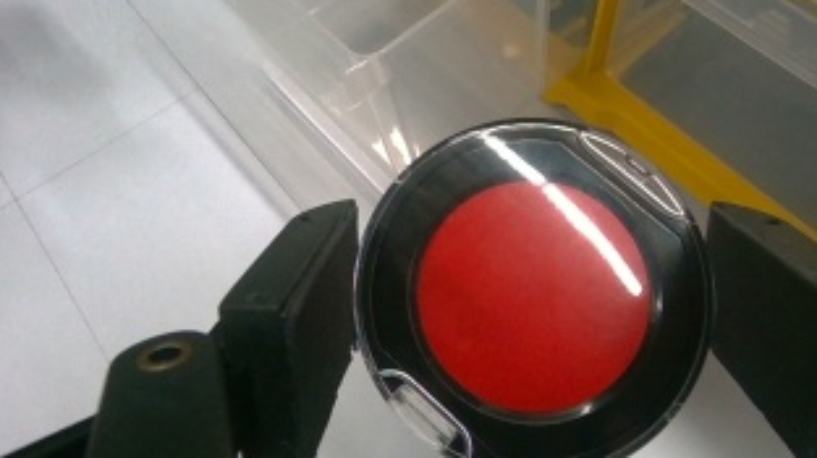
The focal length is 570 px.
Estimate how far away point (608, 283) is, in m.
0.08
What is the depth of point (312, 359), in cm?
7.3
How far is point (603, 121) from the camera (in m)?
0.24
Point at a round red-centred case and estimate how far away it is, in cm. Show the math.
Location: (532, 297)
Opposite edges: (357, 298), (710, 298)
Size in the image = 710 − 357 = 353 px
Real size ≈ 5.1 cm
Depth = focal length × real size ÷ size in the image = 570 × 5.1 ÷ 353 = 8.2 cm
